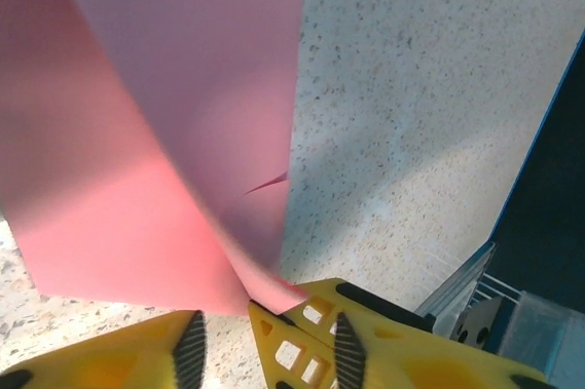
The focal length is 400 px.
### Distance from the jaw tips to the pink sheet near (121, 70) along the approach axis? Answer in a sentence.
Along the tool axis, the pink sheet near (121, 70) sits beyond the tool tip by 35 mm.

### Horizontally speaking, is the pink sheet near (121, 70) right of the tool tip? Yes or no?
no

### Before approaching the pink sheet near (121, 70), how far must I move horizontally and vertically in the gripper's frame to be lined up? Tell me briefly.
Move the gripper 38 mm left and 52 mm up.

